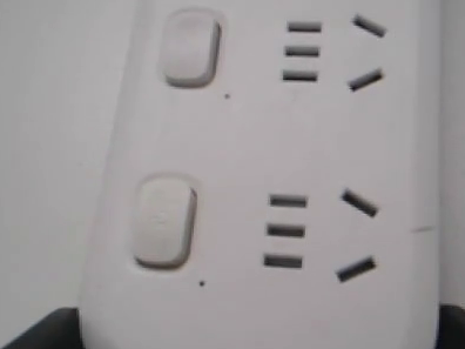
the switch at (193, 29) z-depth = 5 inches.
